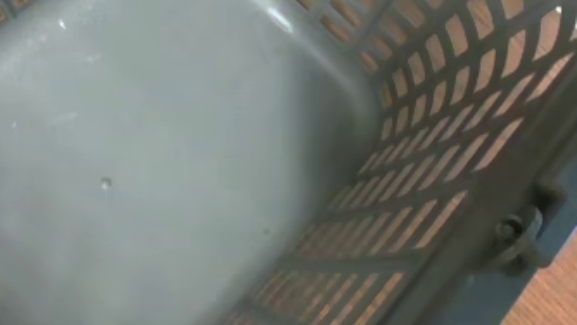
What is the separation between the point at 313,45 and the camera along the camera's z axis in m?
0.417

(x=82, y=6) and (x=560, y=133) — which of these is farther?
(x=82, y=6)

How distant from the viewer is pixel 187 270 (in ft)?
1.198

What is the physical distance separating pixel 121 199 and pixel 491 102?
23.4 centimetres

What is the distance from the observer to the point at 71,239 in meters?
0.355

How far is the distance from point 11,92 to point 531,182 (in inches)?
13.12

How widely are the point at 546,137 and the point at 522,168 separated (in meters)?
0.012

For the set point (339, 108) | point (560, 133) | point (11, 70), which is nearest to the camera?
point (560, 133)

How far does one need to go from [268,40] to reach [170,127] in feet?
0.318

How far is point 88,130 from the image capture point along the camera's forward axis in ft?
1.225

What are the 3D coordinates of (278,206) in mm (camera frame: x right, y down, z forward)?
(-6, 30, 388)

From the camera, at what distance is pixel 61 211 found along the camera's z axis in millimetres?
358

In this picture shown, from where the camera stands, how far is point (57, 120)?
0.370m

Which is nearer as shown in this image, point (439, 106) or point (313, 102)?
point (439, 106)

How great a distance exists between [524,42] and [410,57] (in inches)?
4.26

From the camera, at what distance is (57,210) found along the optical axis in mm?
357

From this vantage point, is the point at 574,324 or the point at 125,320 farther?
the point at 574,324

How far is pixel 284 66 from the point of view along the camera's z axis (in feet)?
1.357

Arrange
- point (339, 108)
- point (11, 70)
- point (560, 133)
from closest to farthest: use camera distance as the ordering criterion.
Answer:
point (560, 133) → point (11, 70) → point (339, 108)

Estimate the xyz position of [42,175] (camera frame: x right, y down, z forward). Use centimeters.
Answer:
(-15.2, 0.8, 36.0)

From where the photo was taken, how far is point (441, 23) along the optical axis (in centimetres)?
32.2

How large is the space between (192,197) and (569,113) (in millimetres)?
270

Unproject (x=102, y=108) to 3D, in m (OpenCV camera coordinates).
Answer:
(-0.121, -0.036, 0.379)
